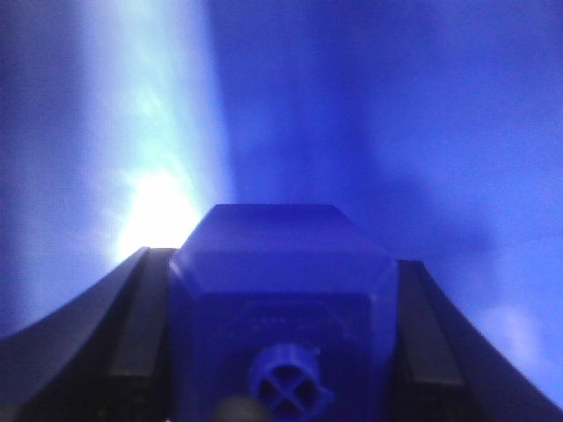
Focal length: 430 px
**Question:** which is nearer, the surface at column 130, row 186 or the surface at column 360, row 342
Use a full sentence.
**Answer:** Out of the surface at column 130, row 186 and the surface at column 360, row 342, closest to the camera is the surface at column 360, row 342.

**Question:** How distant is the surface at column 207, row 357 from the surface at column 360, row 342? Use a full sentence.
**Answer:** The surface at column 360, row 342 and the surface at column 207, row 357 are 1.1 inches apart.

**Question:** What's the camera depth reading for the surface at column 231, row 180? Use a full sentence.
**Answer:** Seen from the camera, the surface at column 231, row 180 lies at a depth of 7.7 inches.

**Question:** What's farther from the viewpoint: the surface at column 207, row 357 or the surface at column 518, row 215? Use a full sentence.
**Answer:** Measured from the camera, the farther of the surface at column 207, row 357 and the surface at column 518, row 215 is the surface at column 518, row 215.

